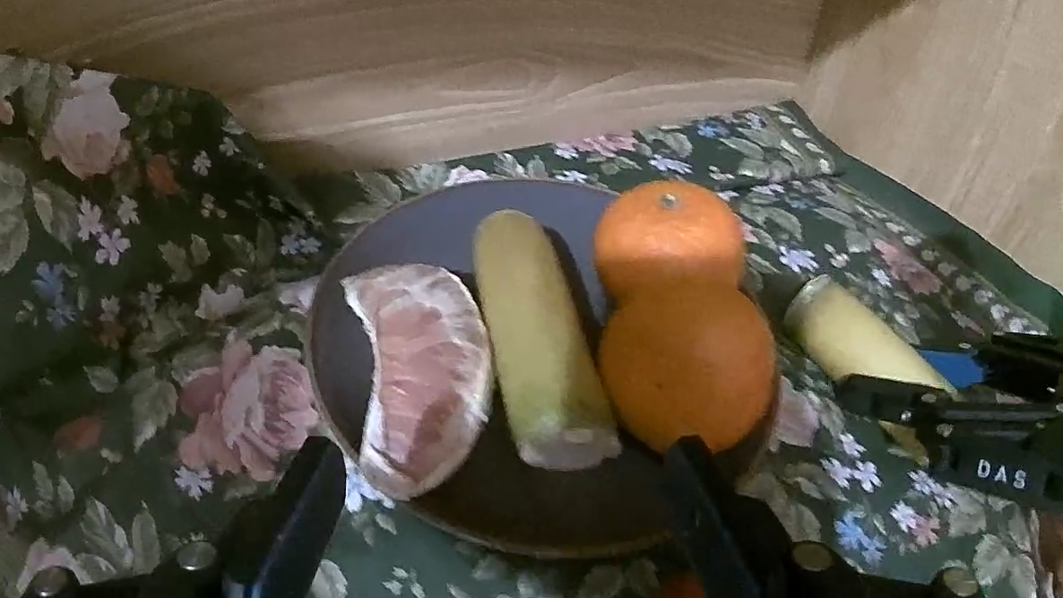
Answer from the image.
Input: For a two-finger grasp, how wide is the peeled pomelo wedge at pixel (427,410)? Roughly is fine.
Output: 4 cm
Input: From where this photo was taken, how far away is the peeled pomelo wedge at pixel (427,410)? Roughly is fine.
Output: 17 cm
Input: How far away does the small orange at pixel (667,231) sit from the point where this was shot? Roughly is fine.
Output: 21 cm
